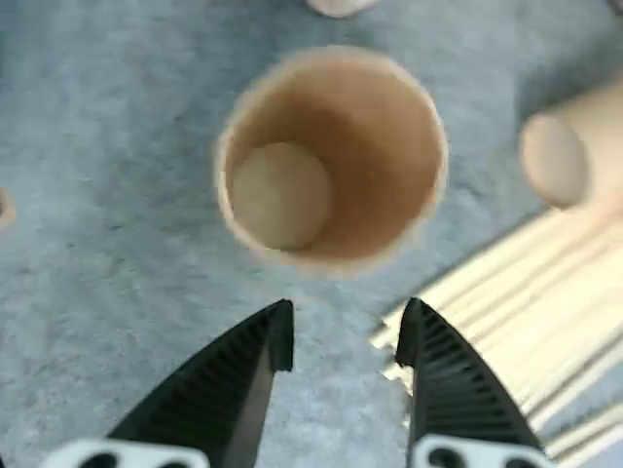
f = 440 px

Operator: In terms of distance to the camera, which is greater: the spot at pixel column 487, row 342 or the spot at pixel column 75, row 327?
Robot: I'd go with the spot at pixel column 487, row 342.
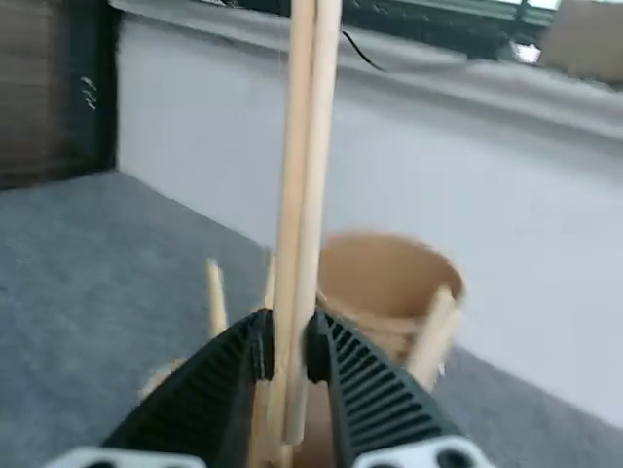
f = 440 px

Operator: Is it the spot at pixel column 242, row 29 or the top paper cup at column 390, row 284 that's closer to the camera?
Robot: The top paper cup at column 390, row 284 is nearer the lens.
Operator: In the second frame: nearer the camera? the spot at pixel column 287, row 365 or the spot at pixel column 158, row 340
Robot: I'd say the spot at pixel column 287, row 365.
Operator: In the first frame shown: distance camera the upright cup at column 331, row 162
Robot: Approximately 23.5 centimeters.
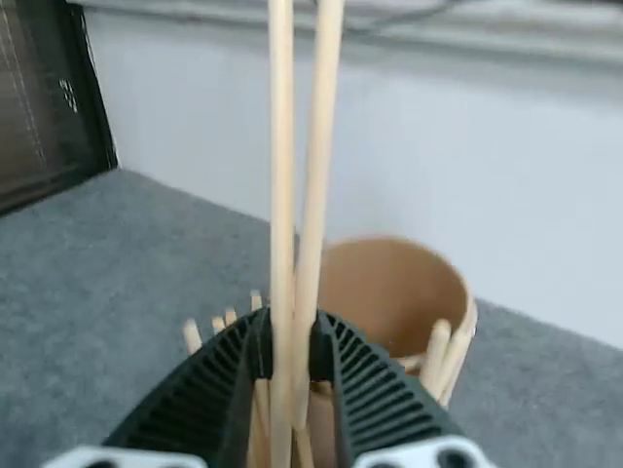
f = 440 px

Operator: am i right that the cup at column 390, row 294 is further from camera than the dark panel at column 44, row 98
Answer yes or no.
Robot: no
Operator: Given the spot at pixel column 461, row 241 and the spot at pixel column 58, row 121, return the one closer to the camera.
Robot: The spot at pixel column 461, row 241 is closest.
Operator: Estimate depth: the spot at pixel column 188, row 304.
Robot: Close to 41.1 centimeters.
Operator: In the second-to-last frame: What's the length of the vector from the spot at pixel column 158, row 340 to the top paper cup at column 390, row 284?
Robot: Estimated: 22.8 centimeters.
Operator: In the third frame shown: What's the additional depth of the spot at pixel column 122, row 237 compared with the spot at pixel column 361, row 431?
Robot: 41.4 centimeters farther.
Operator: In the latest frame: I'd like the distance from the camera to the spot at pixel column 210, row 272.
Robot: I'd say 45.0 centimeters.
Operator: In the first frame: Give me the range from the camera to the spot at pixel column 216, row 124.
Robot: Roughly 22.6 centimeters from the viewpoint.
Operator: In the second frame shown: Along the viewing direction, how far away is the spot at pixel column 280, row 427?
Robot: Close to 12.8 centimeters.
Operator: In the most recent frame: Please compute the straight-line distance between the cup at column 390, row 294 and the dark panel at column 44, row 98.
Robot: 55.2 centimeters or so.
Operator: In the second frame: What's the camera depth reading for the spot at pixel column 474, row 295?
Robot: Depth: 42.0 centimeters.
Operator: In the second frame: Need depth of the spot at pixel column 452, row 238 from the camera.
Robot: Around 41.7 centimeters.
